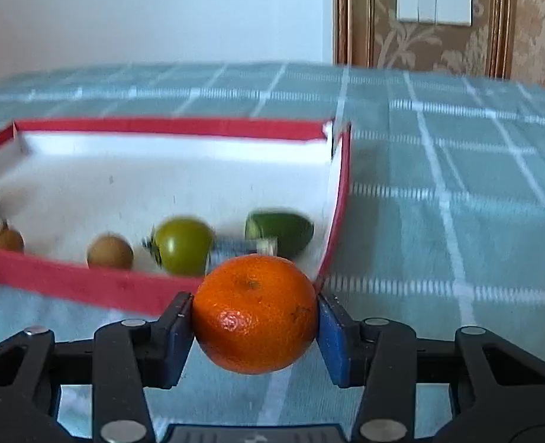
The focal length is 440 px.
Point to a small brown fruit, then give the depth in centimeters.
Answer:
(109, 252), 22.7 centimeters

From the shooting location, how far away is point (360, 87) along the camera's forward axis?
0.546m

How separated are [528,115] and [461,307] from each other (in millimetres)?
367

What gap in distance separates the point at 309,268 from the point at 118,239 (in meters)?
0.107

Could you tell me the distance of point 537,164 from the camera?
14.06 inches

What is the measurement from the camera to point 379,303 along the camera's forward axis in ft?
0.731

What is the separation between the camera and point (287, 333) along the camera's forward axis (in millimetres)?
114

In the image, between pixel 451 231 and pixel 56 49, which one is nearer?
pixel 451 231

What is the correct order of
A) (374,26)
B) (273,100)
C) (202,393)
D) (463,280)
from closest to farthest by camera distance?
(202,393) → (463,280) → (273,100) → (374,26)

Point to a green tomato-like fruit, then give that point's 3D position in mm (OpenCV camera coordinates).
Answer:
(185, 243), at (-45, 11, 226)

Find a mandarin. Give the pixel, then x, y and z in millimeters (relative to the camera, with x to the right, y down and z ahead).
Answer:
[256,314], at (-4, 24, 112)

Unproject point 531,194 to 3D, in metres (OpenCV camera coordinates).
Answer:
(0.208, -0.019, 0.312)

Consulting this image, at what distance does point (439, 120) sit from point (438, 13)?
0.508 meters

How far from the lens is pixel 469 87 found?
21.87 inches

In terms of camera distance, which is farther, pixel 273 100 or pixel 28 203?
pixel 273 100

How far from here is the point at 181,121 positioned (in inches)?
14.22

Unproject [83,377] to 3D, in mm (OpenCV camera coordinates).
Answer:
(-40, 34, 84)

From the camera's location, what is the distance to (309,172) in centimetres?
34.0

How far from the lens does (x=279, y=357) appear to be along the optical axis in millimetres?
114

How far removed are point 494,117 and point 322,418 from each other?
0.421 meters

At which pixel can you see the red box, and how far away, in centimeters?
[117, 284], 20.1 centimeters
